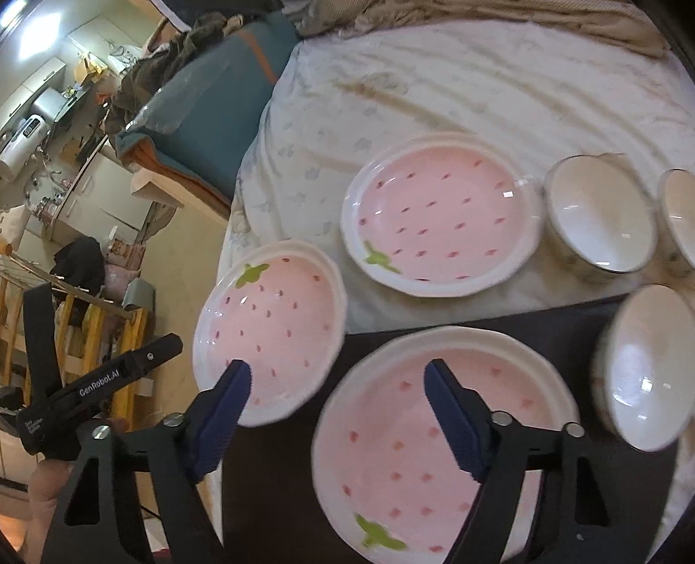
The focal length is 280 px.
Estimate depth: the surface at (129, 130). Answer in millimeters. ~254 millimetres
Is it the surface at (273, 278) or the surface at (440, 440) that's closer to the camera? the surface at (440, 440)
Is the surface at (529, 360) more remote from the camera than the surface at (474, 314)? no
How far is the surface at (474, 314) to the surface at (233, 277) (millimeters)? ~283 millimetres
